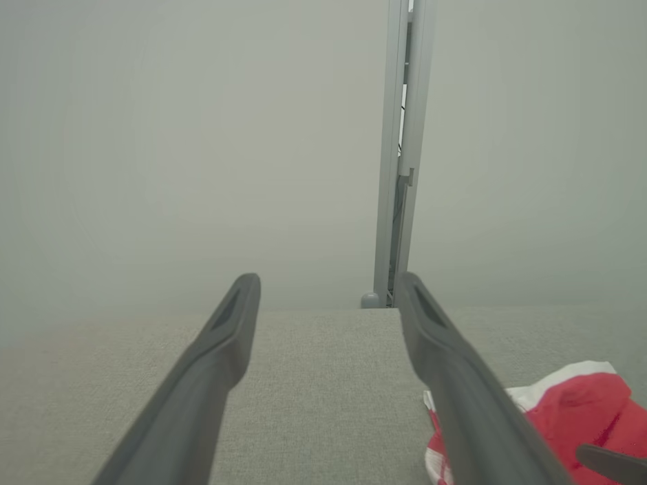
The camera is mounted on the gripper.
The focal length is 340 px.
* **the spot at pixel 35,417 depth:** 26.7 cm
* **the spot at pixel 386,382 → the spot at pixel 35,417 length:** 29.4 cm
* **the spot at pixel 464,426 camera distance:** 5.9 cm
